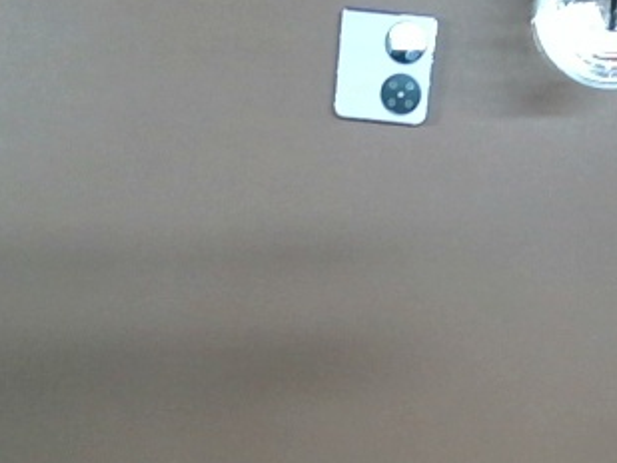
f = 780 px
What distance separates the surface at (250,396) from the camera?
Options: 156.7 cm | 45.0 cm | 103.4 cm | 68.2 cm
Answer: 68.2 cm
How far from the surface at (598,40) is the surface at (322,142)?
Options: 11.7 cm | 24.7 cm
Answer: 24.7 cm
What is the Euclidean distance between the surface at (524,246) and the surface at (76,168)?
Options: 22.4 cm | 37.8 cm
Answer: 37.8 cm
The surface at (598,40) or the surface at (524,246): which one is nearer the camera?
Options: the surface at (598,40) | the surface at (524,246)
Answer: the surface at (598,40)
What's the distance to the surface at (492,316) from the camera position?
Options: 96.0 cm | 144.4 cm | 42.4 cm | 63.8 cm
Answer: 63.8 cm
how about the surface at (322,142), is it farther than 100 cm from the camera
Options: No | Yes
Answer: No
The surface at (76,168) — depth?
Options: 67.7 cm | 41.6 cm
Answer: 67.7 cm
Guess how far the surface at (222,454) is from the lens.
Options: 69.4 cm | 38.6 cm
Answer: 69.4 cm
